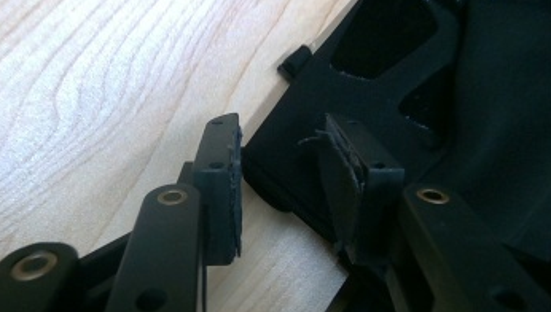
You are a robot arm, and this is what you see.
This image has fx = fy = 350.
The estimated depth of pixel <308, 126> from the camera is 4 inches.
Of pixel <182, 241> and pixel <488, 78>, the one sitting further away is pixel <488, 78>.
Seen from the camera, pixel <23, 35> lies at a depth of 4 inches.
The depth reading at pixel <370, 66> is 5 inches.
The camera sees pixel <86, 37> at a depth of 5 inches.
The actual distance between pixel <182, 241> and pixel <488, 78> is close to 4 inches.
